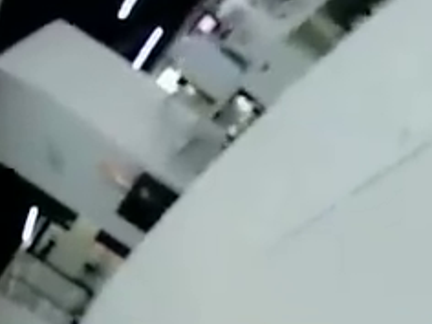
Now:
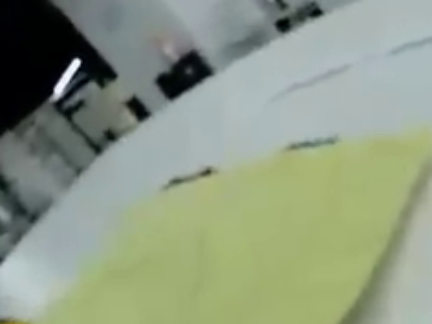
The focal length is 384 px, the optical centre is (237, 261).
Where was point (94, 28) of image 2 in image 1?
[41, 173]
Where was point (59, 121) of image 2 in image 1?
[35, 266]
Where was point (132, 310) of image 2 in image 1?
out of view
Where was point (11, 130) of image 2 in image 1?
out of view
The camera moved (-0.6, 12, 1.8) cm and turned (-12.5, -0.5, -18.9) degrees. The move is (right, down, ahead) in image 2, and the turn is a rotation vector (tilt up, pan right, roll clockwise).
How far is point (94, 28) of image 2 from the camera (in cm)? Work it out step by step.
In image 1: (41, 173)
Lens distortion: too large to triangulate
Depth by eye: about 267.2 cm
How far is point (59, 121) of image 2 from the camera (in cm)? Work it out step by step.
In image 1: (35, 266)
Lens distortion: too large to triangulate
Depth by eye: about 517.9 cm
